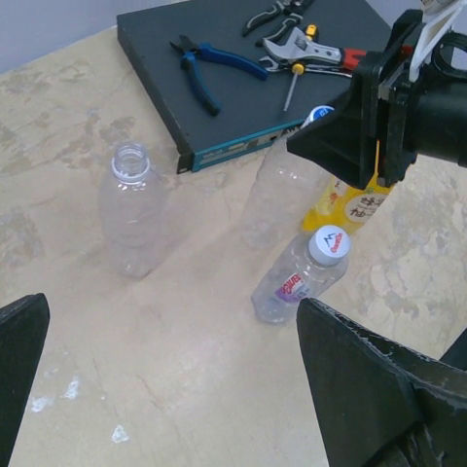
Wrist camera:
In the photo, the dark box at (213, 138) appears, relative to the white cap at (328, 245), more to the left.
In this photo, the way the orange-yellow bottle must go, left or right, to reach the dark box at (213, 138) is left.
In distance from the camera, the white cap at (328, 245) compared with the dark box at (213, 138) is closer.
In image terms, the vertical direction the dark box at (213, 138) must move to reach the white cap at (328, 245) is down.
